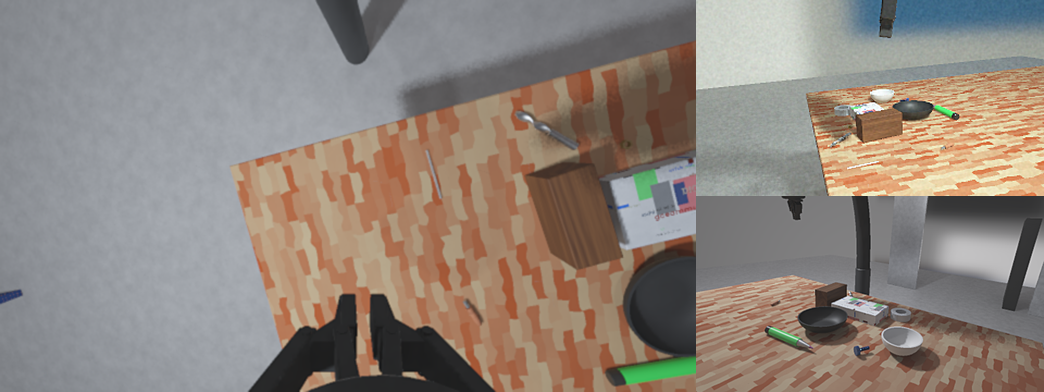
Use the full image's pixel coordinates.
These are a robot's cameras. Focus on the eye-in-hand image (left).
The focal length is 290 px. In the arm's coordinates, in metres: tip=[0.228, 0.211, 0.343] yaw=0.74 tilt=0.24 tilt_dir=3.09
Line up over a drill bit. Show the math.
Drill bit: at (548, 131)
Going straight down, the gripper lands at: (382, 211)
Gap right in the image ≈ 0.196 m
Gap up in the image ≈ 0.108 m
Image right, in the arm's axes = (cos(yaw), sin(yaw)) = (cos(0.74), sin(0.74)) = (0.738, 0.674)
Image up, in the arm's axes = (-sin(yaw), cos(yaw)) = (-0.674, 0.738)
Move = gap right · image right + gap up · image up = 0.196 · (0.738, 0.674) + 0.108 · (-0.674, 0.738) = (0.072, 0.212) m
Goal = tip + move = (0.228, 0.211) + (0.072, 0.212) = (0.300, 0.423) m
Length of the move = √(0.072² + 0.212²) = 0.224 m
Lined up already (within 0.02 m)? 0.224 ≥ 0.02, so no
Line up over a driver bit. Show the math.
Driver bit: at (433, 173)
Going straight down, the gripper lands at: (382, 211)
Gap right in the image ≈ 0.065 m
Gap up in the image ≈ 0.055 m
Image right, in the arm's axes = (cos(yaw), sin(yaw)) = (cos(0.74), sin(0.74)) = (0.738, 0.674)
Image up, in the arm's axes = (-sin(yaw), cos(yaw)) = (-0.674, 0.738)
Move = gap right · image right + gap up · image up = 0.065 · (0.738, 0.674) + 0.055 · (-0.674, 0.738) = (0.011, 0.084) m
Goal = tip + move = (0.228, 0.211) + (0.011, 0.084) = (0.239, 0.295) m
Length of the move = √(0.011² + 0.084²) = 0.085 m
Lined up already (within 0.02 m)? 0.085 ≥ 0.02, so no
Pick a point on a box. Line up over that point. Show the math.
Box: at (652, 200)
Going straight down, the gripper lands at: (382, 211)
Gap right in the image ≈ 0.299 m
Gap up in the image ≈ 0.029 m
Image right, in the arm's axes = (cos(yaw), sin(yaw)) = (cos(0.74), sin(0.74)) = (0.738, 0.674)
Image up, in the arm's axes = (-sin(yaw), cos(yaw)) = (-0.674, 0.738)
Move = gap right · image right + gap up · image up = 0.299 · (0.738, 0.674) + 0.029 · (-0.674, 0.738) = (0.201, 0.223) m
Goal = tip + move = (0.228, 0.211) + (0.201, 0.223) = (0.429, 0.434) m
Length of the move = √(0.201² + 0.223²) = 0.300 m
Lined up already (within 0.02 m)? 0.300 ≥ 0.02, so no
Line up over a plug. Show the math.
Plug: at (472, 312)
Going straight down, the gripper lands at: (382, 211)
Gap right in the image ≈ 0.124 m
Gap up in the image ≈ -0.133 m
Image right, in the arm's axes = (cos(yaw), sin(yaw)) = (cos(0.74), sin(0.74)) = (0.738, 0.674)
Image up, in the arm's axes = (-sin(yaw), cos(yaw)) = (-0.674, 0.738)
Move = gap right · image right + gap up · image up = 0.124 · (0.738, 0.674) + (-0.133) · (-0.674, 0.738) = (0.181, -0.015) m
Goal = tip + move = (0.228, 0.211) + (0.181, -0.015) = (0.409, 0.196) m
Length of the move = √(0.181² + (-0.015)²) = 0.182 m
Lined up already (within 0.02 m)? 0.182 ≥ 0.02, so no
